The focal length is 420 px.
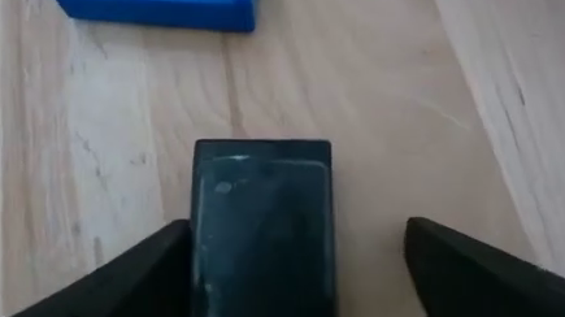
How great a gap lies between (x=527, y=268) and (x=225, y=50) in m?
0.09

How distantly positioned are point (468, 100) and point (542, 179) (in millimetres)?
28

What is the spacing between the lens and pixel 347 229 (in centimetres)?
11.1

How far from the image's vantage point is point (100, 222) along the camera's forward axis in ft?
0.37

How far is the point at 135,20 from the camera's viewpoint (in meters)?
0.12

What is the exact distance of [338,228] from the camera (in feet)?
0.36

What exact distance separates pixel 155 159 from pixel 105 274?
49 millimetres

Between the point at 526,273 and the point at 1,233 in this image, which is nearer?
the point at 526,273

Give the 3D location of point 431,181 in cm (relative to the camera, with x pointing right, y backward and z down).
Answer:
(3.9, -11.4, 0.6)

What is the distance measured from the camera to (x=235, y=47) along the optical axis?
0.411 feet

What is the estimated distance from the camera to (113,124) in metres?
0.12

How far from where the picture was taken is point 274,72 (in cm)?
12.3

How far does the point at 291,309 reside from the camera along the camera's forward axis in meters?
0.09

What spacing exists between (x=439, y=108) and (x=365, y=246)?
0.04 m

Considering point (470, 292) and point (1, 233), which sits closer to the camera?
point (470, 292)

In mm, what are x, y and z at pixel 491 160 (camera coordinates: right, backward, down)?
(55, -115, 1)

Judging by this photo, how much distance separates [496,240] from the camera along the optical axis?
0.11 metres

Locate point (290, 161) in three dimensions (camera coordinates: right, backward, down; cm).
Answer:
(0.2, -9.8, 0.1)

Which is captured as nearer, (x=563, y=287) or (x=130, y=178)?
(x=563, y=287)

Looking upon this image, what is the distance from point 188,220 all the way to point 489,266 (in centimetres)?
6.6

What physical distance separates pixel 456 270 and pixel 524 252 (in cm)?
3.5
